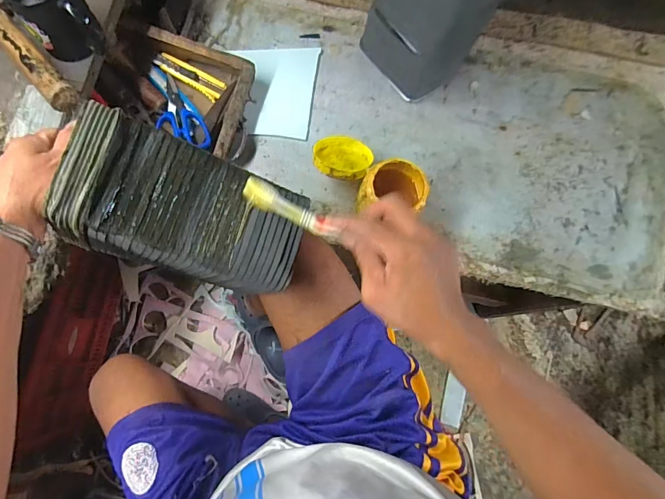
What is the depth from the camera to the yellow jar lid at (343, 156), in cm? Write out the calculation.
Edge pixels: (312, 158), (374, 158)
Physical size parallel to the image plane ≈ 9.5 cm
Apparent size = 374 - 312 = 62 px
Focal length ≈ 380 px
Depth = focal length × physical size / apparent size = 380 × 9.5 / 62 = 58.2 cm
